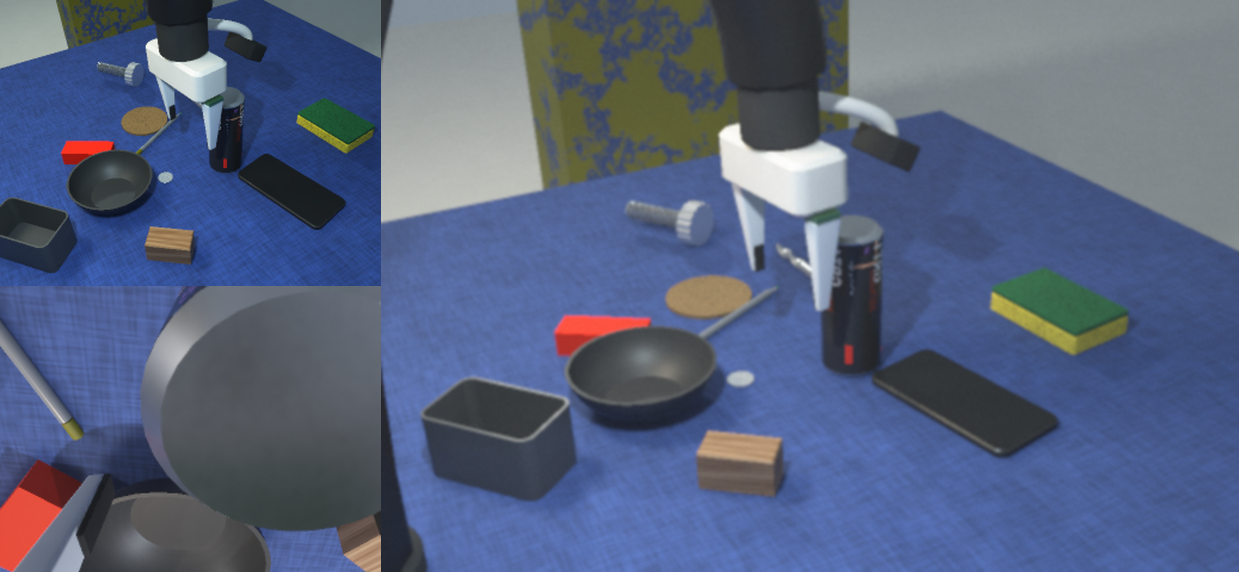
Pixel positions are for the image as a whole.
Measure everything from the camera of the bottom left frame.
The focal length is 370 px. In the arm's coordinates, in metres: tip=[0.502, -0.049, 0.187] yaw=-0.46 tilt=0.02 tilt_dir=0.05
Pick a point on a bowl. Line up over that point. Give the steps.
Bowl: pixel (173, 556)
Spot straight below the gripper: (240, 364)
Gap right in the picture: about -0.052 m
Gap up in the picture: about -0.156 m
Picture right, in the arm's axes = (cos(yaw), sin(yaw)) = (cos(-0.46), sin(-0.46)) = (0.896, -0.444)
Picture up, in the arm's axes = (-sin(yaw), cos(yaw)) = (0.444, 0.896)
Move = gap right * picture right + gap up * picture up = -0.052 * (0.896, -0.444) + (-0.156) * (0.444, 0.896) = (-0.116, -0.117) m
Goal = tip + move = (0.502, -0.049) + (-0.116, -0.117) = (0.386, -0.166) m
Distance to move = sqrt((-0.116)^2 + (-0.117)^2) = 0.165 m
Lined up to begin with (within 0.02 m)? 0.165 >= 0.02, so no
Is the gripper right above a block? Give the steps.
Block: pixel (25, 516)
Spot straight below the gripper: (240, 364)
Gap right in the picture: about -0.135 m
Gap up in the picture: about -0.092 m
Picture right, in the arm's axes = (cos(yaw), sin(yaw)) = (cos(-0.46), sin(-0.46)) = (0.896, -0.444)
Picture up, in the arm's axes = (-sin(yaw), cos(yaw)) = (0.444, 0.896)
Move = gap right * picture right + gap up * picture up = -0.135 * (0.896, -0.444) + (-0.092) * (0.444, 0.896) = (-0.162, -0.022) m
Goal = tip + move = (0.502, -0.049) + (-0.162, -0.022) = (0.340, -0.071) m
Distance to move = sqrt((-0.162)^2 + (-0.022)^2) = 0.163 m
Lined up (within 0.02 m)? 0.163 >= 0.02, so no
